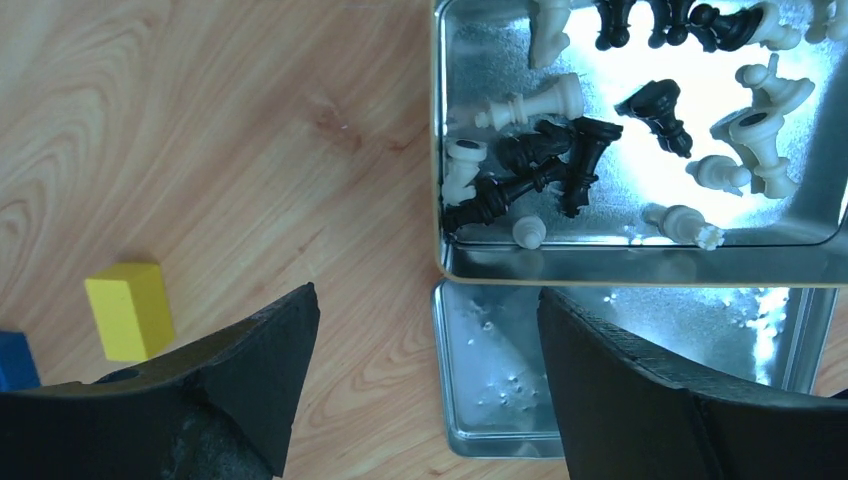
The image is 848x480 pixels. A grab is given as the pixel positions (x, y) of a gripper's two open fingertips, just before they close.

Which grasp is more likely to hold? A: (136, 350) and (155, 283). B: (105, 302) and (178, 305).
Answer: B

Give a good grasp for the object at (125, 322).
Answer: [[126, 241], [150, 361]]

